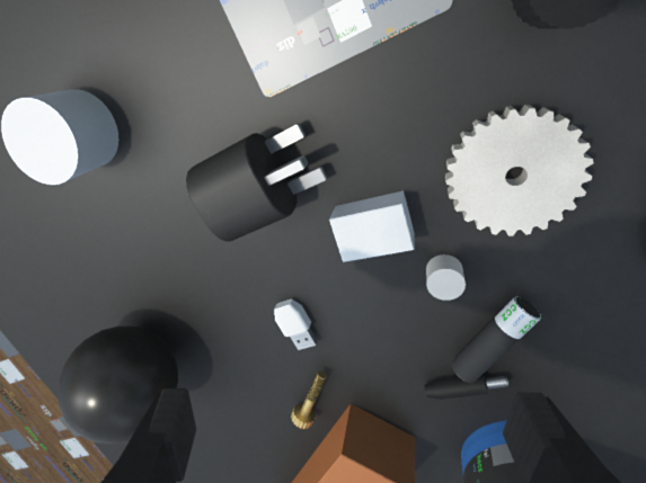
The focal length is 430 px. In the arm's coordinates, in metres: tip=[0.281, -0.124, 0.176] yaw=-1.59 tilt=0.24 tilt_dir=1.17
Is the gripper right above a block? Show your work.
Block: at (373, 226)
Spot straight below the gripper: (378, 249)
Gap right in the image ≈ -0.002 m
Gap up in the image ≈ 0.021 m
Image right, in the arm's axes = (cos(yaw), sin(yaw)) = (cos(-1.59), sin(-1.59)) = (-0.019, -1.000)
Image up, in the arm's axes = (-sin(yaw), cos(yaw)) = (1.000, -0.019)
Move = gap right × image right + gap up × image up = -0.002 × (-0.019, -1.000) + 0.021 × (1.000, -0.019) = (0.021, 0.002) m
Goal = tip + move = (0.281, -0.124) + (0.021, 0.002) = (0.302, -0.122) m
Length of the move = √(0.021² + 0.002²) = 0.021 m
Lined up (within 0.02 m)? 0.021 ≥ 0.02, so no
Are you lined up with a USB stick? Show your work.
USB stick: at (294, 323)
Spot straight below the gripper: (378, 249)
Gap right in the image ≈ -0.042 m
Gap up in the image ≈ -0.046 m
Image right, in the arm's axes = (cos(yaw), sin(yaw)) = (cos(-1.59), sin(-1.59)) = (-0.019, -1.000)
Image up, in the arm's axes = (-sin(yaw), cos(yaw)) = (1.000, -0.019)
Move = gap right × image right + gap up × image up = -0.042 × (-0.019, -1.000) + (-0.046) × (1.000, -0.019) = (-0.045, 0.043) m
Goal = tip + move = (0.281, -0.124) + (-0.045, 0.043) = (0.236, -0.081) m
Length of the move = √((-0.045)² + 0.043²) = 0.062 m
Lined up (within 0.02 m)? 0.062 ≥ 0.02, so no
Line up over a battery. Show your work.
Battery: at (495, 339)
Spot straight below the gripper: (378, 249)
Gap right in the image ≈ 0.059 m
Gap up in the image ≈ -0.035 m
Image right, in the arm's axes = (cos(yaw), sin(yaw)) = (cos(-1.59), sin(-1.59)) = (-0.019, -1.000)
Image up, in the arm's axes = (-sin(yaw), cos(yaw)) = (1.000, -0.019)
Move = gap right × image right + gap up × image up = 0.059 × (-0.019, -1.000) + (-0.035) × (1.000, -0.019) = (-0.036, -0.058) m
Goal = tip + move = (0.281, -0.124) + (-0.036, -0.058) = (0.245, -0.182) m
Length of the move = √((-0.036)² + (-0.058)²) = 0.068 m
Lined up to begin with (within 0.02 m)? 0.068 ≥ 0.02, so no
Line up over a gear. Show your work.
Gear: at (538, 180)
Spot straight below the gripper: (378, 249)
Gap right in the image ≈ 0.062 m
Gap up in the image ≈ 0.044 m
Image right, in the arm's axes = (cos(yaw), sin(yaw)) = (cos(-1.59), sin(-1.59)) = (-0.019, -1.000)
Image up, in the arm's axes = (-sin(yaw), cos(yaw)) = (1.000, -0.019)
Move = gap right × image right + gap up × image up = 0.062 × (-0.019, -1.000) + 0.044 × (1.000, -0.019) = (0.043, -0.063) m
Goal = tip + move = (0.281, -0.124) + (0.043, -0.063) = (0.324, -0.187) m
Length of the move = √(0.043² + (-0.063)²) = 0.076 m
Lined up to begin with (within 0.02 m)? 0.076 ≥ 0.02, so no
